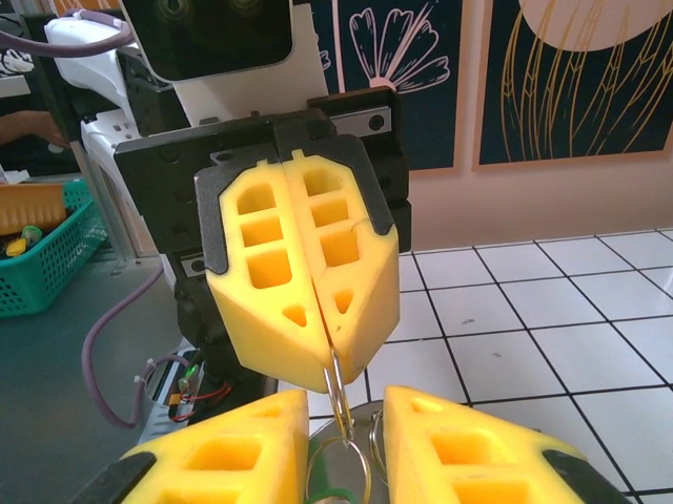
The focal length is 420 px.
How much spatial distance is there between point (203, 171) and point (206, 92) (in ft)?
0.120

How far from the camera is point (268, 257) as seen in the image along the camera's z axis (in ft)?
0.350

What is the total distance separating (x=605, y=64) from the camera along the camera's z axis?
0.618 metres

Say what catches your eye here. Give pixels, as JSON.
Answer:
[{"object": "keys", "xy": [324, 494]}, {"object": "keyring", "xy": [339, 403]}]

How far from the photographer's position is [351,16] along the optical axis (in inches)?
22.73

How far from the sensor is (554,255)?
634mm

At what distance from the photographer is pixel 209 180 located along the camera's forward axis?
120 millimetres

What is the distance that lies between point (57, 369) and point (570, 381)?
593 millimetres

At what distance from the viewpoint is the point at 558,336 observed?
48.5 cm

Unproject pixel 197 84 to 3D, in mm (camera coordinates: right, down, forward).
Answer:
(-47, -58, 138)

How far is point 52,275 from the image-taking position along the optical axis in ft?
1.999

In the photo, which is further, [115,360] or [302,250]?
[115,360]

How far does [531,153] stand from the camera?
68.1 cm

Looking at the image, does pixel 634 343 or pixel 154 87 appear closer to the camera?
pixel 154 87

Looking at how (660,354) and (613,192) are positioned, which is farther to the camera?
(613,192)

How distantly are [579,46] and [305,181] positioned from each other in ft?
2.205

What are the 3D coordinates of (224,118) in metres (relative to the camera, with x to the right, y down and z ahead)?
(-0.040, -0.050, 0.150)

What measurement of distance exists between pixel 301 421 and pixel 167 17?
10.5cm
